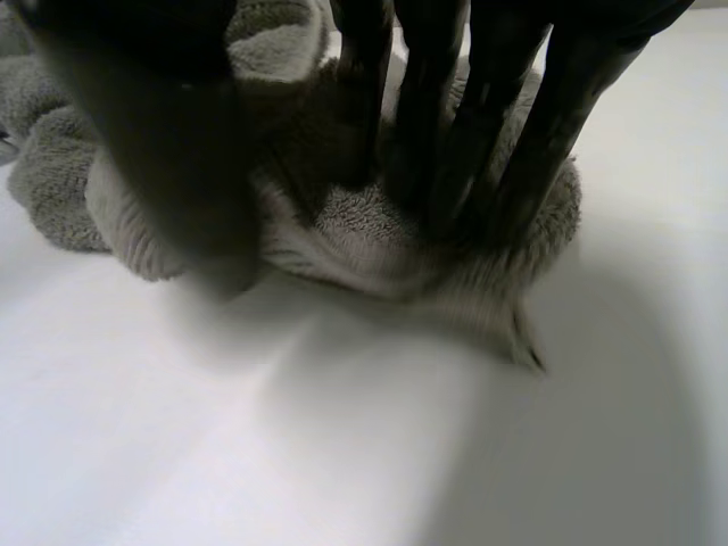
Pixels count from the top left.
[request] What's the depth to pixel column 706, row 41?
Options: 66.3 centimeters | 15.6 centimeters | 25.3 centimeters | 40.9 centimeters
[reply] 40.9 centimeters
